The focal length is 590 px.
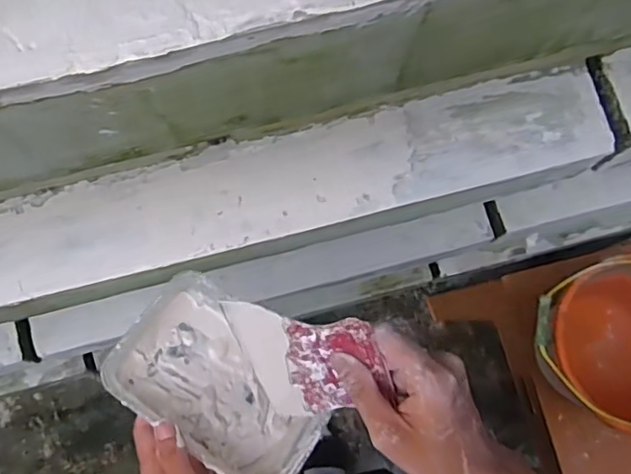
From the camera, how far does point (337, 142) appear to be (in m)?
0.497

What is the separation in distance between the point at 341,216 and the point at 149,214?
155mm

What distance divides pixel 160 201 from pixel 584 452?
90.1cm

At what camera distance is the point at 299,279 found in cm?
74.7

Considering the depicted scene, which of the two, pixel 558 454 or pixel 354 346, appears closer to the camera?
pixel 354 346

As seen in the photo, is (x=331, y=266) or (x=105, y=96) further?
(x=331, y=266)

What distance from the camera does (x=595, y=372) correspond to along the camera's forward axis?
108.3 centimetres

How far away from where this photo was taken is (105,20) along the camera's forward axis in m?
0.197

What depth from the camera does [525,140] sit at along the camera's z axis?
1.662ft

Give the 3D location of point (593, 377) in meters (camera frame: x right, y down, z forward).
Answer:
(0.494, 0.253, 1.083)

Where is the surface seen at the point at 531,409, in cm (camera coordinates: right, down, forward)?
(40.0, 32.2, 111.3)

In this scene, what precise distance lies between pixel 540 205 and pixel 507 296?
14.39 inches

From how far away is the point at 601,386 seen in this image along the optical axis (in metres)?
1.079

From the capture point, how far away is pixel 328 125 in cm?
49.7

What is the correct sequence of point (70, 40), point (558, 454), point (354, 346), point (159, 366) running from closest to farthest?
1. point (70, 40)
2. point (354, 346)
3. point (159, 366)
4. point (558, 454)

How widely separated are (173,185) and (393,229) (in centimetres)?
35.4

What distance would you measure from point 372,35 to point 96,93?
0.103 meters

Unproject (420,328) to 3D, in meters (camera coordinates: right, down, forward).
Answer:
(0.272, 0.242, 1.563)

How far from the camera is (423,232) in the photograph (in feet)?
2.527

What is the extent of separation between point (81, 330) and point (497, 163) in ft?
1.747

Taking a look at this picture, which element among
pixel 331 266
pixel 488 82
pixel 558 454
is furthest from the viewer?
pixel 558 454

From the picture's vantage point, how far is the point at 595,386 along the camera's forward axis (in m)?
1.083

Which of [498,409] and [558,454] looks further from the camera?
[498,409]
